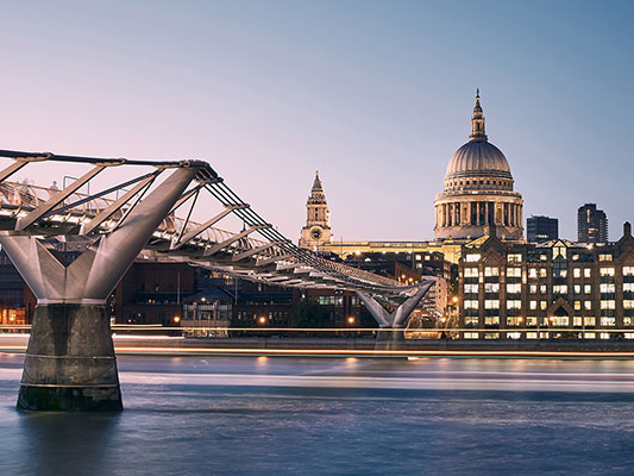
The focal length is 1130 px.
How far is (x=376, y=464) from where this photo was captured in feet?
123

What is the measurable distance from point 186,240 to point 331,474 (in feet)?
61.9

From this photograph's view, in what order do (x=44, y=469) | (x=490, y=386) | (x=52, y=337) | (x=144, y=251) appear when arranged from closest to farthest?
(x=44, y=469) → (x=52, y=337) → (x=144, y=251) → (x=490, y=386)

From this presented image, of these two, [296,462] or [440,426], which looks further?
[440,426]

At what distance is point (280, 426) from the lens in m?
47.5

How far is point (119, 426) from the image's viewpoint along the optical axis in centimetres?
4438

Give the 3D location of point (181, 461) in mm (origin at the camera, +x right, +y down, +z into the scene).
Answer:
(-4490, 7386, 37370)

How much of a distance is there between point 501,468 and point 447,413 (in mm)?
18093

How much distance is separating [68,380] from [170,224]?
1282 centimetres

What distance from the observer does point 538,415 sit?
53.4 meters

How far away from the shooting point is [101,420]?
4392 cm

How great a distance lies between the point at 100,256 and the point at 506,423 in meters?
19.5

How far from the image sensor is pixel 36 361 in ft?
142

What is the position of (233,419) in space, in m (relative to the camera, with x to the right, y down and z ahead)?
(-3.72, 8.10, 50.33)

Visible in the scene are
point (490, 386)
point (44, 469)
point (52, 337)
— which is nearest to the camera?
point (44, 469)

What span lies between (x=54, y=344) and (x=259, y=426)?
377 inches

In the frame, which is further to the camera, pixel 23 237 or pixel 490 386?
pixel 490 386

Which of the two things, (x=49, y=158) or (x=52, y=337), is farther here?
(x=52, y=337)

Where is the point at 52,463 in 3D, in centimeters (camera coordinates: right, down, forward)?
(-872, 744, 3730)

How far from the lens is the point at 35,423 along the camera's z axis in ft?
144

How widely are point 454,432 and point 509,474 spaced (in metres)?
11.1

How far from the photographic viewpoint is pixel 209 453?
38985 mm

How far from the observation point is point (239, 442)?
4235 cm
